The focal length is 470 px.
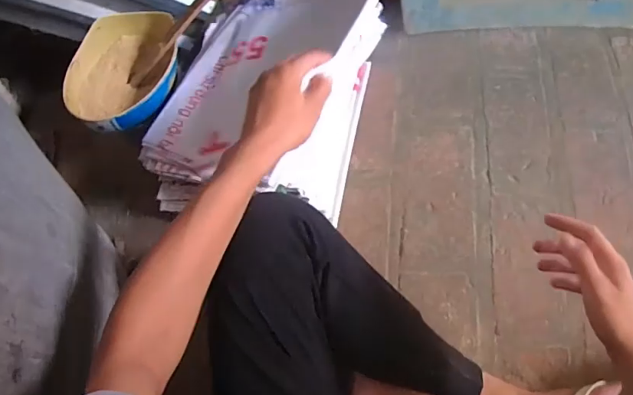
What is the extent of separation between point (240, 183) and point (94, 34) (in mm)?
536

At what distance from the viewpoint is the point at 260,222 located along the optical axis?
49.2 cm

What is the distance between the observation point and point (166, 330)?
0.358 m

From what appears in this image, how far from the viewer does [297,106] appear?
1.543 feet

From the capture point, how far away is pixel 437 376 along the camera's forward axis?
19.59 inches

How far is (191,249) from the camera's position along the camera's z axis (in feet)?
1.279

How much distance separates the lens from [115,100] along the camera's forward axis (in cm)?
75.3

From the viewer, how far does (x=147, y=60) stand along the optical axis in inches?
29.80

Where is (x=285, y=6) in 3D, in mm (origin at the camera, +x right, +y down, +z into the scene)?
(-67, -322, 754)

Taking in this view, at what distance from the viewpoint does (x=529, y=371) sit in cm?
55.8

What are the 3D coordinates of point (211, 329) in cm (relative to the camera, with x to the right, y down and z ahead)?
(-12.0, 13.8, 49.4)

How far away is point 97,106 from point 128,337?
1.762 ft

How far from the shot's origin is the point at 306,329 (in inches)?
18.39

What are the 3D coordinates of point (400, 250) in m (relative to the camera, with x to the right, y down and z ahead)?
(0.122, 0.077, 0.674)
